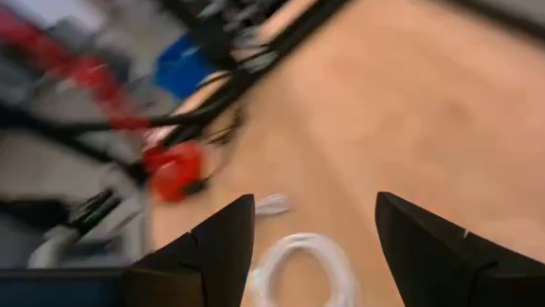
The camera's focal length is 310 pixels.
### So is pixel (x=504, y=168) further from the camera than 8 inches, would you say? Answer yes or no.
Yes

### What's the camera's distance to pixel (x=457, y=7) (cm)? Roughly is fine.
Maybe 48 centimeters.

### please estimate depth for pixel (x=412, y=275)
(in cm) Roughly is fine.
Depth: 8 centimeters.

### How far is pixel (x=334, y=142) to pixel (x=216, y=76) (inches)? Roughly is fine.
Best guess: 17 inches.

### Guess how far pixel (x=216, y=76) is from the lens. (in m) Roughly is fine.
About 0.81 meters.

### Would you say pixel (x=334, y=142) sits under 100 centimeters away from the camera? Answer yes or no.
Yes

